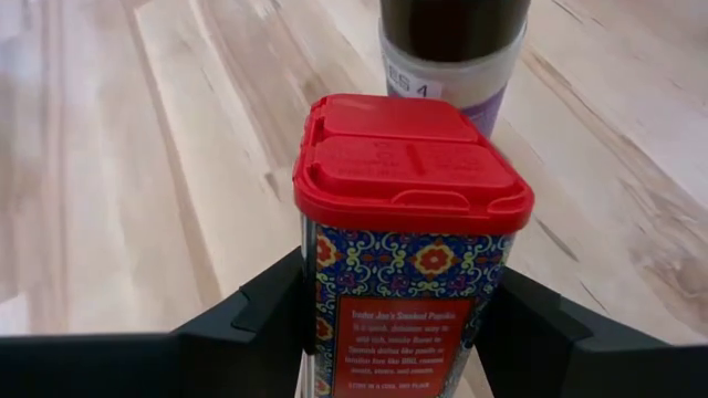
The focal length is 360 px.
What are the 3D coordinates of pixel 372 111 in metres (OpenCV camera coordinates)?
(0.005, -0.024, 0.094)

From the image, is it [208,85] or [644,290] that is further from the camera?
[208,85]

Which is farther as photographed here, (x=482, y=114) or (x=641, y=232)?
(x=641, y=232)

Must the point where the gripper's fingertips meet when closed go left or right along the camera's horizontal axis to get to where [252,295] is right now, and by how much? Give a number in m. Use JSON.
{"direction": "left", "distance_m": 0.031}

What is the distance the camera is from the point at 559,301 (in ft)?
0.237

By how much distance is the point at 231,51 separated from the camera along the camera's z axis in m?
0.255

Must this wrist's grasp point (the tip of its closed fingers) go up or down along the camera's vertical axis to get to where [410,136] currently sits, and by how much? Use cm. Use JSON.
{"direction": "up", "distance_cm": 3.4}

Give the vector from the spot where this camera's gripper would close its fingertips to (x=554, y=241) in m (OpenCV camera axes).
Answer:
(0.084, 0.000, 0.059)

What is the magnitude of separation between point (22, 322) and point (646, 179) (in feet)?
1.099

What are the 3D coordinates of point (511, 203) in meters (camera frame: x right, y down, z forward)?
(0.029, 0.000, 0.067)

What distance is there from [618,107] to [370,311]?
194mm

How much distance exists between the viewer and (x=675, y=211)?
16.5 cm

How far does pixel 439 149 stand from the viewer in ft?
0.257

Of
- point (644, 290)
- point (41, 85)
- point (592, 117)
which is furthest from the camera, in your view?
point (41, 85)

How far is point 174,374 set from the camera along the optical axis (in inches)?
1.41

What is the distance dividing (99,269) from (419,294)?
0.676 ft

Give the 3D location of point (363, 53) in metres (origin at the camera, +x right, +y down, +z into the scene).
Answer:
(0.006, -0.097, 0.234)

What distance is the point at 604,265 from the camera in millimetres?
160

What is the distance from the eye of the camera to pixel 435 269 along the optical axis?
7.0 centimetres

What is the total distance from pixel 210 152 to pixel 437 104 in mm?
165

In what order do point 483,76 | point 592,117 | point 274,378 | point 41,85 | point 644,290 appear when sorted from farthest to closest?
point 41,85
point 592,117
point 644,290
point 483,76
point 274,378

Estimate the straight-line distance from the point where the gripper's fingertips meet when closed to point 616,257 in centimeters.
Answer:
12.0

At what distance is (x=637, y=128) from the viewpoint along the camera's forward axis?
183 millimetres

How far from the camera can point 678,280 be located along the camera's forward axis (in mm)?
153

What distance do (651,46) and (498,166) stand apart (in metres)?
0.204

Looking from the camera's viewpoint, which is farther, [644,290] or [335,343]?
[644,290]

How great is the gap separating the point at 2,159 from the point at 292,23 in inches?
8.83
